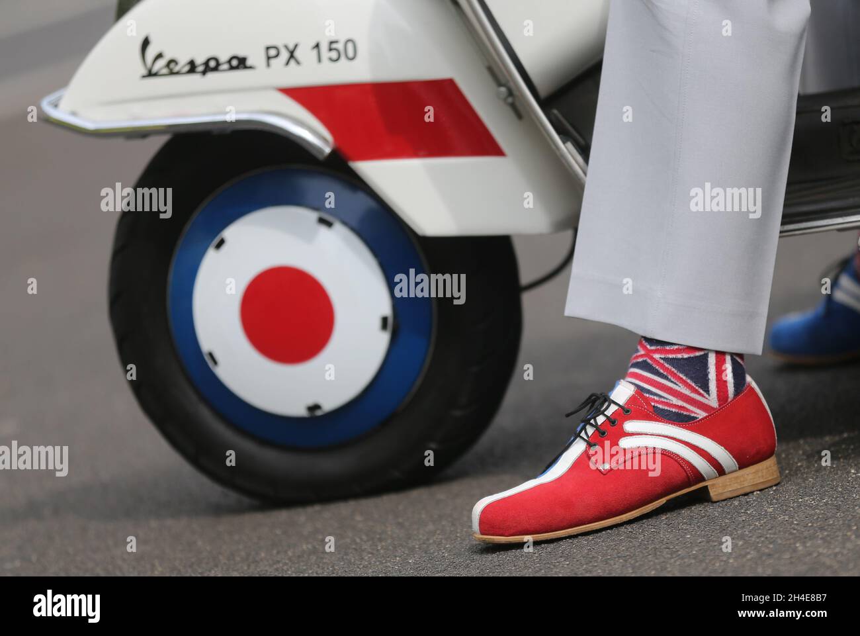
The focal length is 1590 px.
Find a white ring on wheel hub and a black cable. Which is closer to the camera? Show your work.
White ring on wheel hub: at (276, 274), depth ≈ 162.1 cm
Black cable: at (554, 270), depth ≈ 181.2 cm
Depths: 162.1 < 181.2
Closer: white ring on wheel hub
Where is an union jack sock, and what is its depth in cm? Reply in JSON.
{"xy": [685, 378], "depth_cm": 139.5}
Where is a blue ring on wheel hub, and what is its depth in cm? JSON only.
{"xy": [389, 261], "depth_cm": 162.0}
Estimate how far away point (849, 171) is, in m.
1.516
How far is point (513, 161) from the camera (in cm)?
155.4
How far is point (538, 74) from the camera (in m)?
1.506
